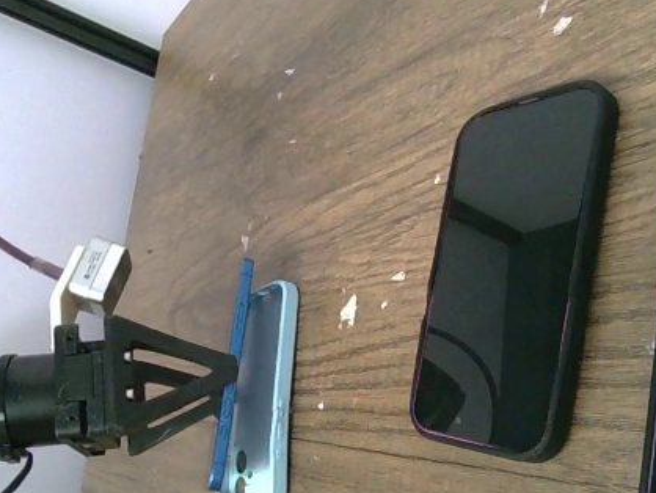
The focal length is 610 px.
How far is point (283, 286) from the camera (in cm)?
40.5
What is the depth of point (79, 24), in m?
0.82
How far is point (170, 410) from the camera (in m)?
0.36
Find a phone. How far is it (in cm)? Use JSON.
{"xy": [504, 325], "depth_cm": 24.6}
